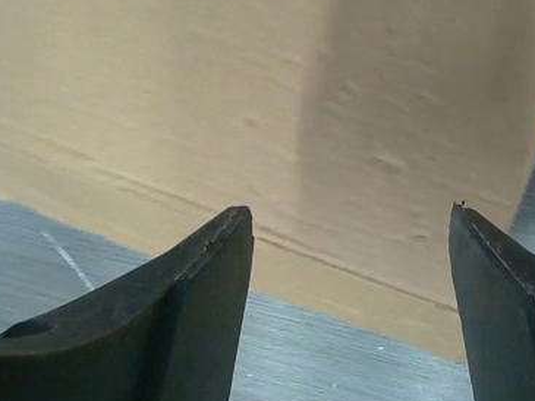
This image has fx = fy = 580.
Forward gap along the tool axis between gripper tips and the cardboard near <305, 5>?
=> 6.7 cm.
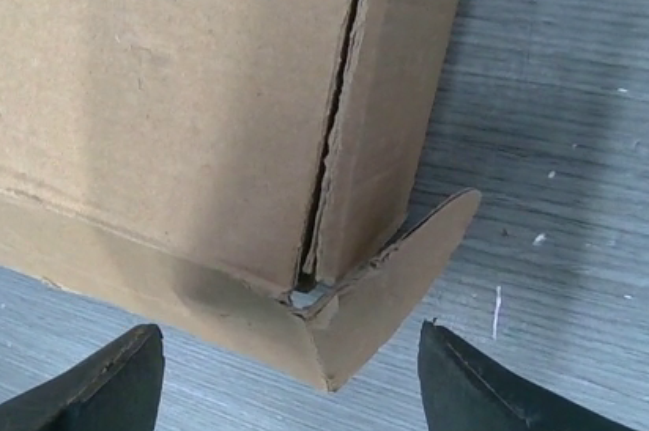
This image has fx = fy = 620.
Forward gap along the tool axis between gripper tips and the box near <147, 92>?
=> 1.9 cm.
